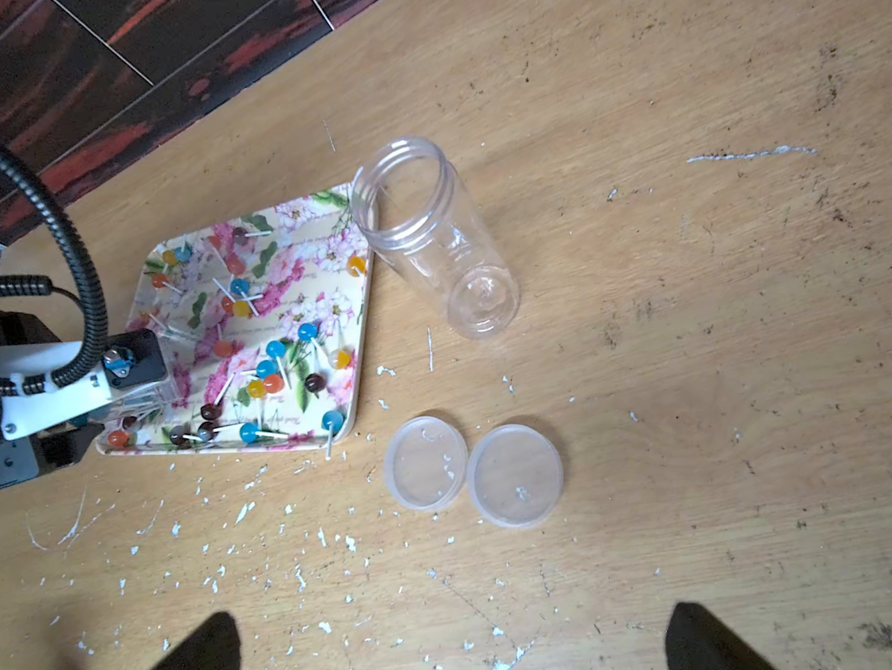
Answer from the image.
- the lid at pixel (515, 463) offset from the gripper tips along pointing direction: 15.4 cm.
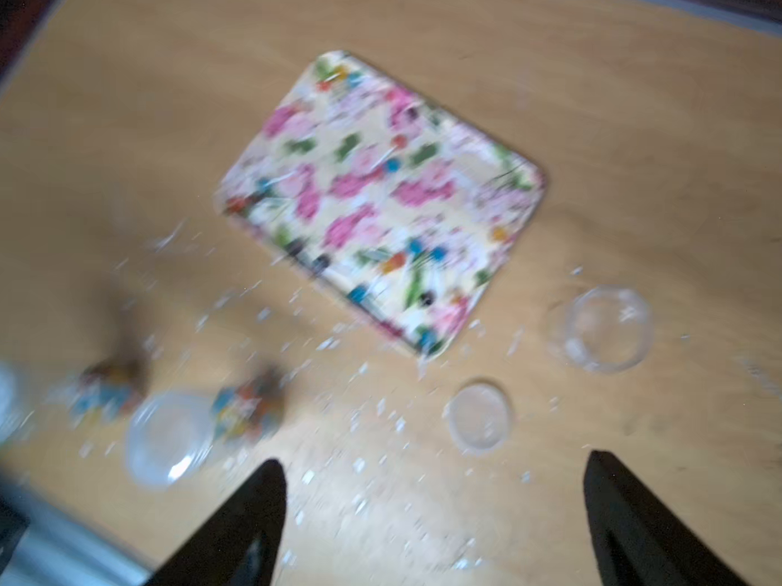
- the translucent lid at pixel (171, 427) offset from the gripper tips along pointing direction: 11.7 cm.
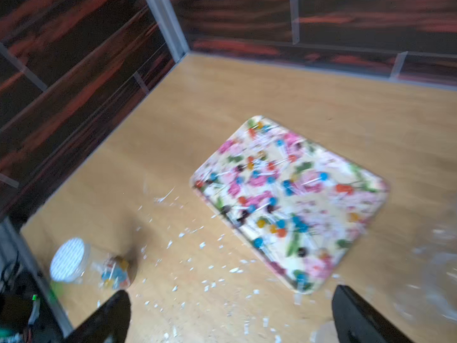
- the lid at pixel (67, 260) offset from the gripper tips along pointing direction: 15.9 cm.
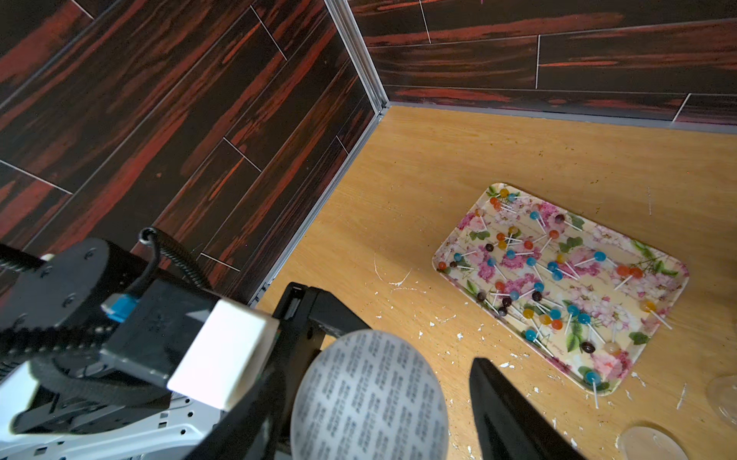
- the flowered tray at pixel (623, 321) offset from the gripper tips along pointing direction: 20.4 cm.
